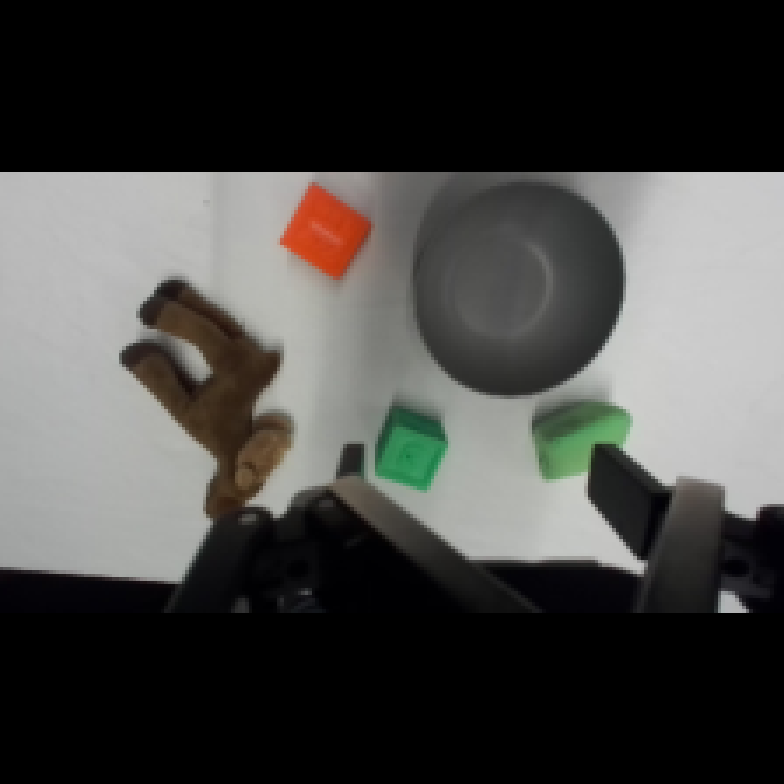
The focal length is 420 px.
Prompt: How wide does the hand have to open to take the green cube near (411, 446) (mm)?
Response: The width across the green cube near (411, 446) works out to 61mm.

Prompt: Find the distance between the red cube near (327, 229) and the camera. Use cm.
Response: Measured from the camera, the red cube near (327, 229) is 34.4cm away.

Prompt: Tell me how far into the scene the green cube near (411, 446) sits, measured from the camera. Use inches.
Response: Relative to the camera, the green cube near (411, 446) sits at a depth of 15.9in.

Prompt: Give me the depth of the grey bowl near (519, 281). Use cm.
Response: Along the camera's viewing axis, the grey bowl near (519, 281) is 40.4cm out.

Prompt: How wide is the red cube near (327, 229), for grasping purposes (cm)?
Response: For the red cube near (327, 229), the width is 5.5cm.

